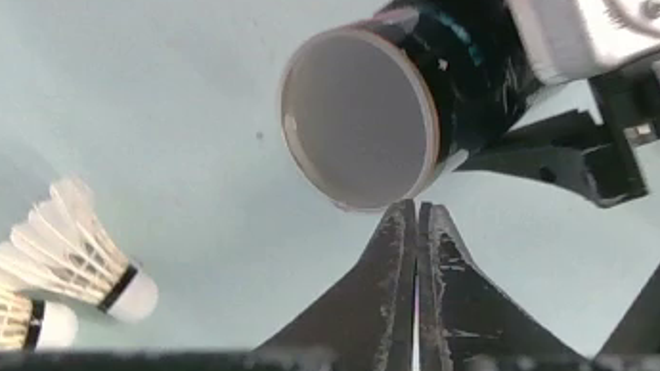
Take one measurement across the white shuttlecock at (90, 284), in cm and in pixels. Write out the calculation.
Physical size ≈ 7.0 cm
Edge pixels: (27, 223), (127, 320)
Apparent size = sqrt((127 - 27)^2 + (320 - 223)^2) = 139 px
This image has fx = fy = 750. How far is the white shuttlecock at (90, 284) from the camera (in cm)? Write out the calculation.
Distance = focal length * physical size / apparent size = 750 * 7.0 / 139 = 37.8 cm
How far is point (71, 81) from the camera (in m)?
0.431
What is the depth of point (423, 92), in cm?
22.0
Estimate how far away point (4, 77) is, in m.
0.421
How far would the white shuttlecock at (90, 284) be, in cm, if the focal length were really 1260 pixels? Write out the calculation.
Distance = focal length * physical size / apparent size = 1260 * 7.0 / 139 = 63.5 cm
